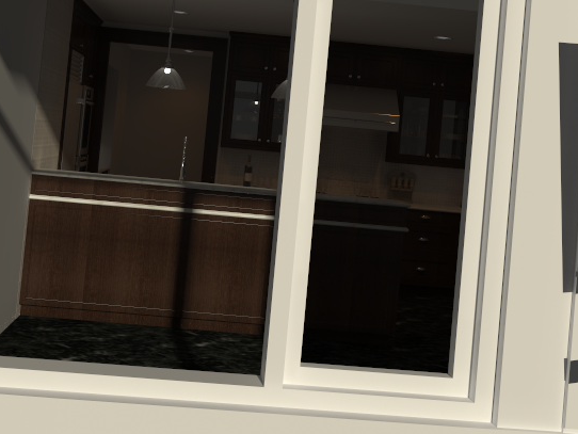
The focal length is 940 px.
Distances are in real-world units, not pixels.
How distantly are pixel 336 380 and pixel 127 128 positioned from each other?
10.8m

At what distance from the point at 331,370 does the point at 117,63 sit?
9067mm

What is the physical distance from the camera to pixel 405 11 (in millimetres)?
7378

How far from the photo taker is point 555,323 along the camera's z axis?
11.0 ft

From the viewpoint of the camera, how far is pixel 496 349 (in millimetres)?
3395

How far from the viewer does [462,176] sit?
10.6 m

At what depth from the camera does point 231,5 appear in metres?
7.93

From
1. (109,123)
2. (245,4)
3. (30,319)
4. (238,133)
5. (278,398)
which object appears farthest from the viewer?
(109,123)

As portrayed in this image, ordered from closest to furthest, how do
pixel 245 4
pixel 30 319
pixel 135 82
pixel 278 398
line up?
1. pixel 278 398
2. pixel 30 319
3. pixel 245 4
4. pixel 135 82

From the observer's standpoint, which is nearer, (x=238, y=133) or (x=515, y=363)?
(x=515, y=363)

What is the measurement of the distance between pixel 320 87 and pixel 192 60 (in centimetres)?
1068

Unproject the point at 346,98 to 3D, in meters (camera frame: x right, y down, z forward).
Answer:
(0.61, -1.26, 9.96)

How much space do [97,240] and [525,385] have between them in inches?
170

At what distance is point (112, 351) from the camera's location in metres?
6.31

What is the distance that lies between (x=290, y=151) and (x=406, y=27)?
5425 mm

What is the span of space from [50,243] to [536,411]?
4.51 meters

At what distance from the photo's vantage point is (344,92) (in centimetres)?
1003

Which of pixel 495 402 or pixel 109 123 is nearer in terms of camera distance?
pixel 495 402

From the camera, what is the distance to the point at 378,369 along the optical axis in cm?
347

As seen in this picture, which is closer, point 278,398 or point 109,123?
point 278,398

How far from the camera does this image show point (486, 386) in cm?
340

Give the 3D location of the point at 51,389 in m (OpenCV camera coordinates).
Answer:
(-0.80, 0.58, 3.24)

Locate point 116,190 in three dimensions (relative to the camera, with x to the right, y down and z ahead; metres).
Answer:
(-1.29, -0.20, 7.03)
